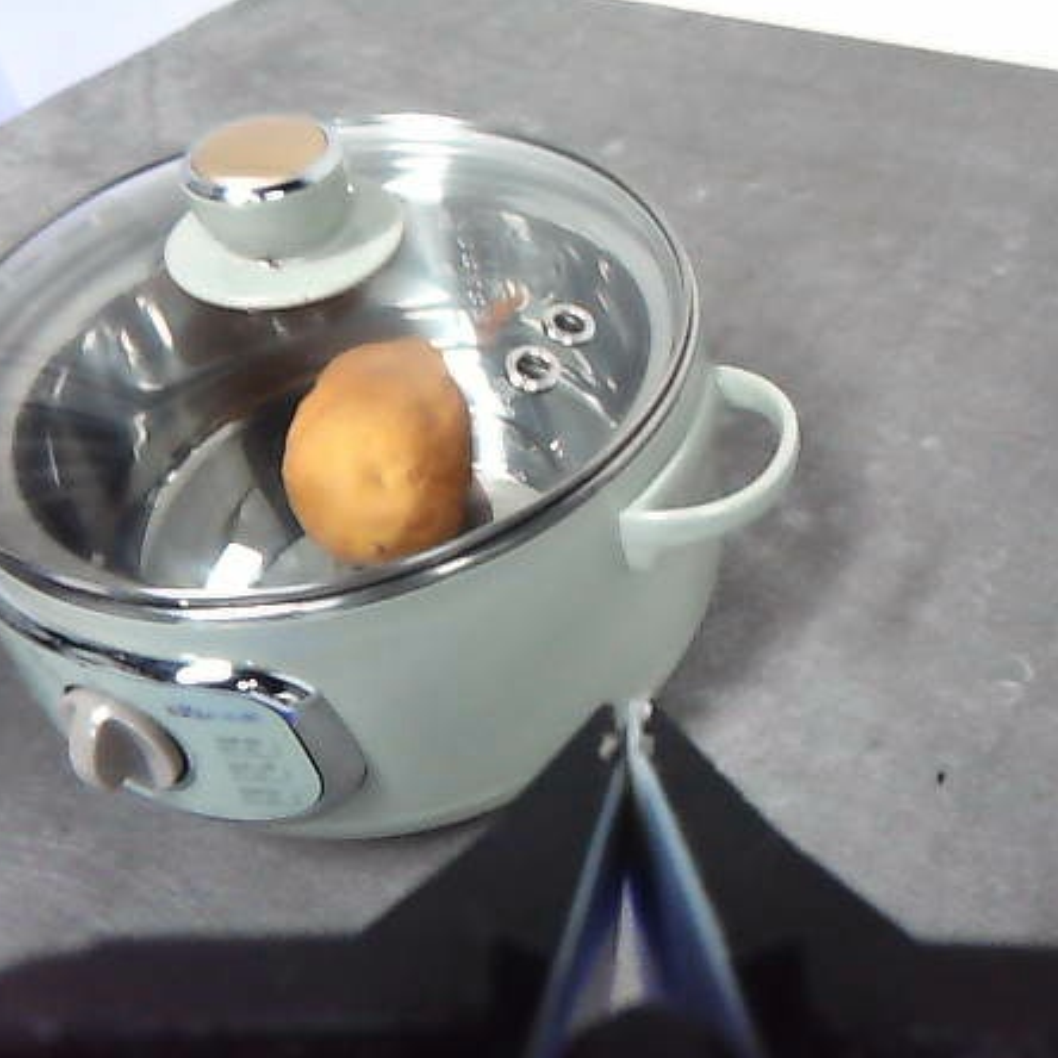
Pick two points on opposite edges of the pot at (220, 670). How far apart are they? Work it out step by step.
True size ≈ 23.8 cm
Opposite edges: (30, 685), (670, 236)
Size in the image = √((670 − 30)² + (685 − 236)²) = 782 px
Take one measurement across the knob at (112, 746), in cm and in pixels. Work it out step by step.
True size ≈ 3.4 cm
Opposite edges: (63, 724), (180, 777)
Size in the image = √((180 − 63)² + (777 − 724)²) = 128 px
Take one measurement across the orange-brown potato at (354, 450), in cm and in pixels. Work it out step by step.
True size ≈ 6.2 cm
Opposite edges: (287, 450), (470, 450)
Size in the image = 470 − 287 = 183 px
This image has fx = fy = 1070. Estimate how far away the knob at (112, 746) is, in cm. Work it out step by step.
Depth = focal length × true size / size in the image = 1070 × 3.4 / 128 = 28.4 cm
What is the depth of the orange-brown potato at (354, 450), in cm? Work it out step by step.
Depth = focal length × true size / size in the image = 1070 × 6.2 / 183 = 36.3 cm
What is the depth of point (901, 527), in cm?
44.6
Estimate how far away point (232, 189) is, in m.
0.296
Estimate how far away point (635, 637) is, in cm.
33.5
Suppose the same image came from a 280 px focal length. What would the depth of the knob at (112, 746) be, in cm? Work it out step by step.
Depth = focal length × true size / size in the image = 280 × 3.4 / 128 = 7.4 cm
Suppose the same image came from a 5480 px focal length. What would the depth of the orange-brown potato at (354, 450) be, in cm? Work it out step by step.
Depth = focal length × true size / size in the image = 5480 × 6.2 / 183 = 185.7 cm
